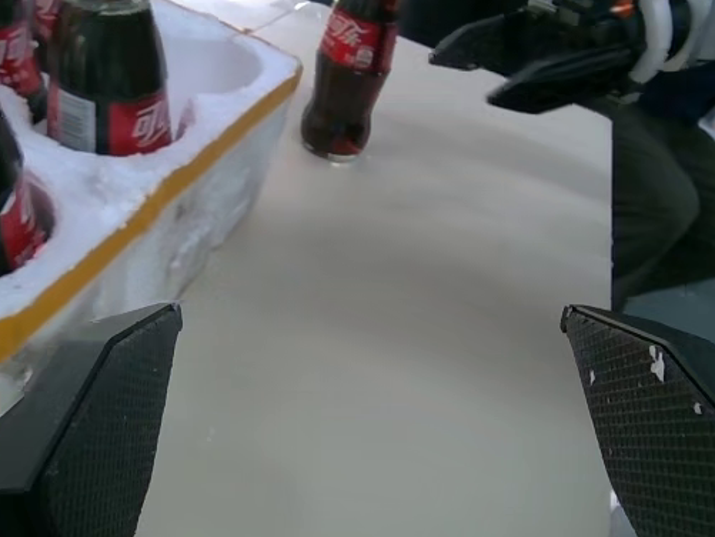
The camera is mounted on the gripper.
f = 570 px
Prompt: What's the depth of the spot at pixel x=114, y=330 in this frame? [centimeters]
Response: 8.0 centimeters

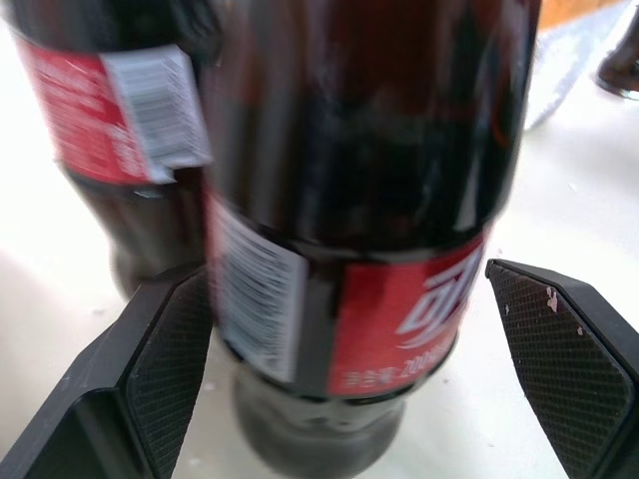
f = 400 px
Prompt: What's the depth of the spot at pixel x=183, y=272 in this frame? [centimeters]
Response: 8.2 centimeters

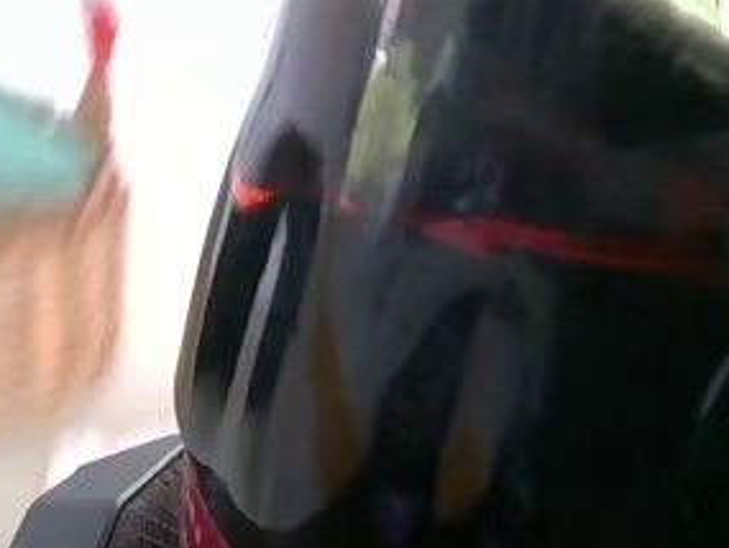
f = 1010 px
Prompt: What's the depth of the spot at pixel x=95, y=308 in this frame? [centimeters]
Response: 46.5 centimeters

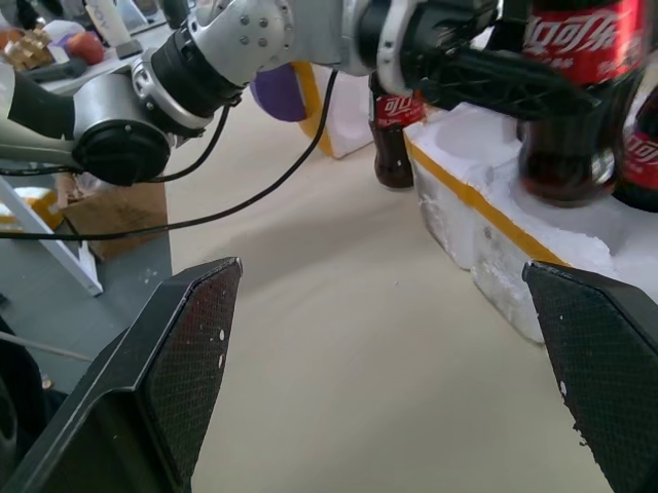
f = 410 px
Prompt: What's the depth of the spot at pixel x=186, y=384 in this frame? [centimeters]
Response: 6.8 centimeters

